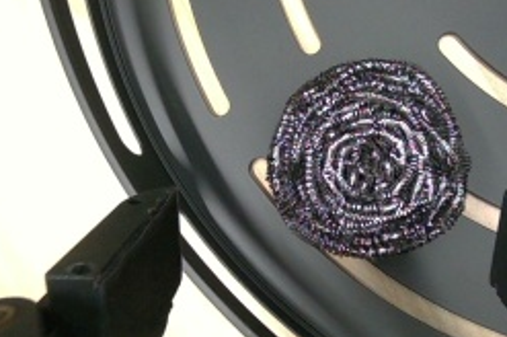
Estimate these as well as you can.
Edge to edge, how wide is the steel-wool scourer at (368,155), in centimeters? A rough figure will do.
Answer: about 5 cm
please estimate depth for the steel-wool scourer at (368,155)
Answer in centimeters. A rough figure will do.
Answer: about 12 cm
